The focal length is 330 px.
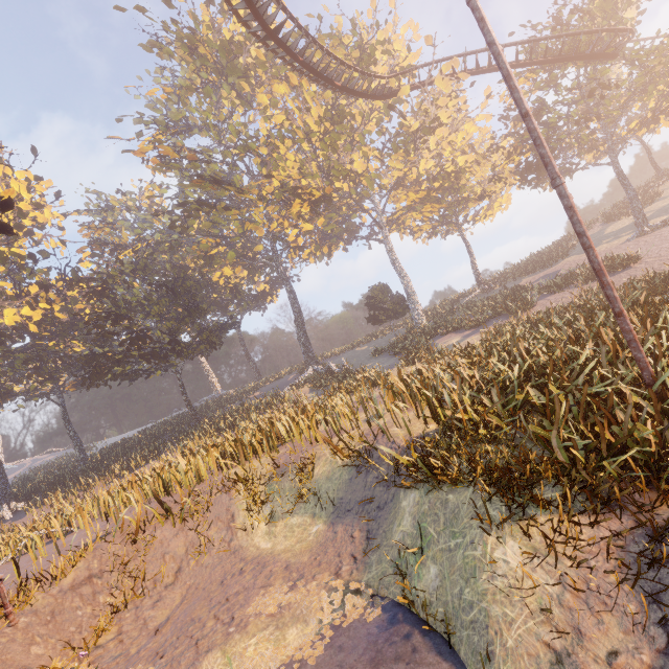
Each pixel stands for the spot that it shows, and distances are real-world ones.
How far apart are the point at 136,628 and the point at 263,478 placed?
4087mm

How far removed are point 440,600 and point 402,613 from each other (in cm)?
75

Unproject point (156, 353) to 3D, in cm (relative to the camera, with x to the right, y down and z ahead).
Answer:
(-1574, 171, 2955)

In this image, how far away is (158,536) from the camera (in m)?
8.88

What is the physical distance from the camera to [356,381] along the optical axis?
22.4 meters

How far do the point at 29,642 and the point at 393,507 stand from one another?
24.2 ft

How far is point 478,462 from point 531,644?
254 cm

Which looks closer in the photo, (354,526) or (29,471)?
(354,526)

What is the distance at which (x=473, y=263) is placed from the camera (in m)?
40.4

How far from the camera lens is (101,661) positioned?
628 centimetres

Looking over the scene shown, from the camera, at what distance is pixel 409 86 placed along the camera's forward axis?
27.1 meters

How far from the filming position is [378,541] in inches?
260

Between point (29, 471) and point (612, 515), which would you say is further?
point (29, 471)

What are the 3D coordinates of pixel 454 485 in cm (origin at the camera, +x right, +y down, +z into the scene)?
(194, 244, 541)

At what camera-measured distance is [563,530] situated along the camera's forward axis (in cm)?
423

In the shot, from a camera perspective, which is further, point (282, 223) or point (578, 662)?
point (282, 223)

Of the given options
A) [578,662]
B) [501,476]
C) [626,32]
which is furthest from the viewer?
[626,32]

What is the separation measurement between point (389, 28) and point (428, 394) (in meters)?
40.2

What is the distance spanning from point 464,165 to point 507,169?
418cm

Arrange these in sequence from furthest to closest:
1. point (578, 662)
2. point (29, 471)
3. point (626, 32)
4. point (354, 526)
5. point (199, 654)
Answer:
point (29, 471)
point (626, 32)
point (354, 526)
point (199, 654)
point (578, 662)

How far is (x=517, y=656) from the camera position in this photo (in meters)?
3.53

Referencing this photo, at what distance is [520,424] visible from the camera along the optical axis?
6.79 m

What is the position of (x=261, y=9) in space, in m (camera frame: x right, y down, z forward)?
(-3.63, -16.22, 16.72)
